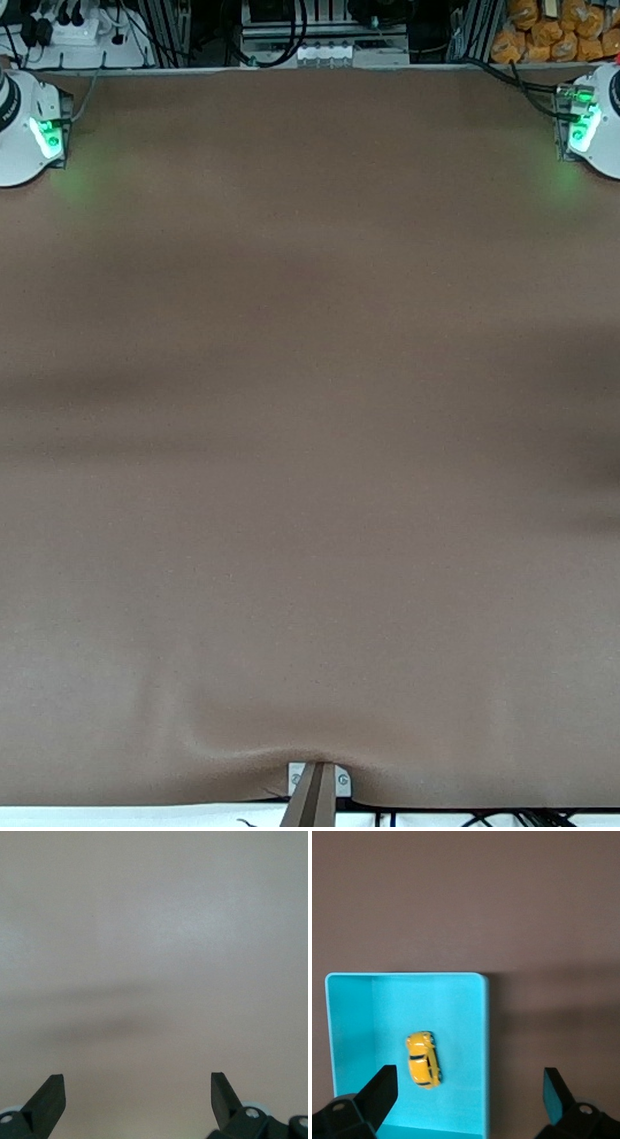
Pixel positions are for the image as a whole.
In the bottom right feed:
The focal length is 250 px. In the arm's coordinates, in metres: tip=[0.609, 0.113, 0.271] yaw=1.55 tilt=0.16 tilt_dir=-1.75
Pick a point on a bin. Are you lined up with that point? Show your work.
Bin: at (483, 1024)
Spot straight below the gripper: (505, 1013)
Error right in the picture ~ -0.023 m
Error up in the picture ~ 0.001 m
Picture right, in the arm's axes = (cos(yaw), sin(yaw)) = (cos(1.55), sin(1.55)) = (0.021, 1.000)
Picture up, in the arm's axes = (-sin(yaw), cos(yaw)) = (-1.000, 0.021)
Move = error right * picture right + error up * picture up = -0.023 * (0.021, 1.000) + 0.001 * (-1.000, 0.021) = (-0.001, -0.023) m
Goal = tip + move = (0.609, 0.113) + (-0.001, -0.023) = (0.608, 0.090) m
Length of the move = sqrt((-0.001)**2 + (-0.023)**2) = 0.023 m
Lined up (within 0.02 m)? 0.023 >= 0.02, so no
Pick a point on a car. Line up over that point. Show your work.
Car: at (422, 1059)
Spot straight below the gripper: (505, 1013)
Error right in the picture ~ -0.144 m
Error up in the picture ~ -0.077 m
Picture right, in the arm's axes = (cos(yaw), sin(yaw)) = (cos(1.55), sin(1.55)) = (0.021, 1.000)
Picture up, in the arm's axes = (-sin(yaw), cos(yaw)) = (-1.000, 0.021)
Move = error right * picture right + error up * picture up = -0.144 * (0.021, 1.000) + (-0.077) * (-1.000, 0.021) = (0.074, -0.146) m
Goal = tip + move = (0.609, 0.113) + (0.074, -0.146) = (0.683, -0.033) m
Length of the move = sqrt(0.074**2 + (-0.146)**2) = 0.164 m
Lined up already (within 0.02 m)? 0.164 >= 0.02, so no
